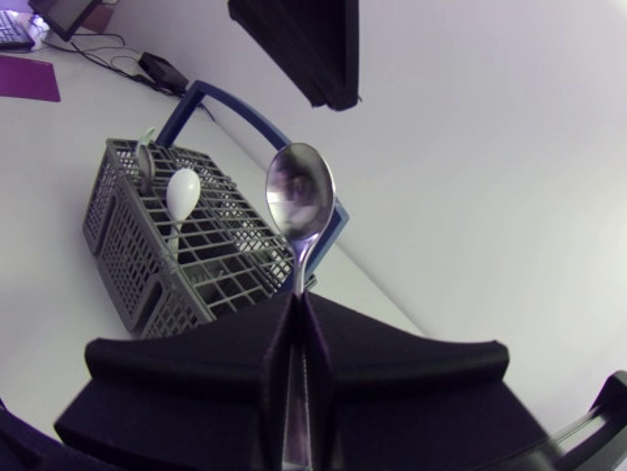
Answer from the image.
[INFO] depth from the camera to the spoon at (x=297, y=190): 11 cm
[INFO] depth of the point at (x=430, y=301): 70 cm
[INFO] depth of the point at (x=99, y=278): 25 cm
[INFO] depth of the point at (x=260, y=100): 83 cm
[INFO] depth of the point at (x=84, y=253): 25 cm
